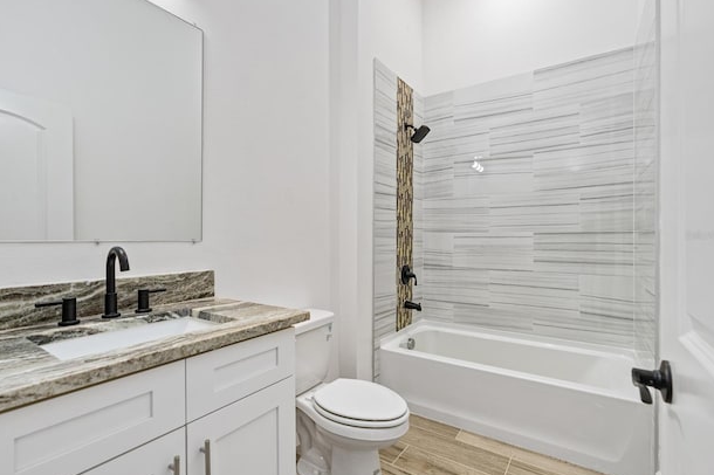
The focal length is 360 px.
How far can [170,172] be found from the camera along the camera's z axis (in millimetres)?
1447

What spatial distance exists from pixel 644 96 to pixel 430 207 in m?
1.59

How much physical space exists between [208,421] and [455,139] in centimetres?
267

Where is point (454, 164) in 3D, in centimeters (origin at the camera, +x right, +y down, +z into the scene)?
(80, -60, 295)

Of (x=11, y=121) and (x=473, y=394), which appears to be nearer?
(x=11, y=121)

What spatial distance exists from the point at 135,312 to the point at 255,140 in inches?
38.3

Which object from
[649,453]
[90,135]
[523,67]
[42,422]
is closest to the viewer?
[42,422]

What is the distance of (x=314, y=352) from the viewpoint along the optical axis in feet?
5.84

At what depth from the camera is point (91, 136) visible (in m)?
1.22

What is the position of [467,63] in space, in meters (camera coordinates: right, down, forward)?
(0.89, -1.40, 2.89)

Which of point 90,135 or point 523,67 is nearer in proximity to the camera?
point 90,135

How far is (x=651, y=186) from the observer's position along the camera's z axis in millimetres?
1456

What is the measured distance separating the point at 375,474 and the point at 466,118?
8.26ft

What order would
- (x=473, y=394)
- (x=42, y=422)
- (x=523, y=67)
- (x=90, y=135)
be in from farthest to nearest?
(x=523, y=67)
(x=473, y=394)
(x=90, y=135)
(x=42, y=422)

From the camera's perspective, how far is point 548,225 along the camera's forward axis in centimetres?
257

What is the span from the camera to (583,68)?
2.44 m

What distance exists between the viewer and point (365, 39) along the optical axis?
2.32 metres

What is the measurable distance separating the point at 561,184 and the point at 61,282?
110 inches

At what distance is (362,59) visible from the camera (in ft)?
7.48

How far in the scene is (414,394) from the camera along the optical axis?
237 cm

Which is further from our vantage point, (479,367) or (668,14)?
(479,367)

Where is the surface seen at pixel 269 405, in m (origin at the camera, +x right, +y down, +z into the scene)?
(-0.27, 0.52, 1.12)

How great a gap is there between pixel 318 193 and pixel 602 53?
2084mm
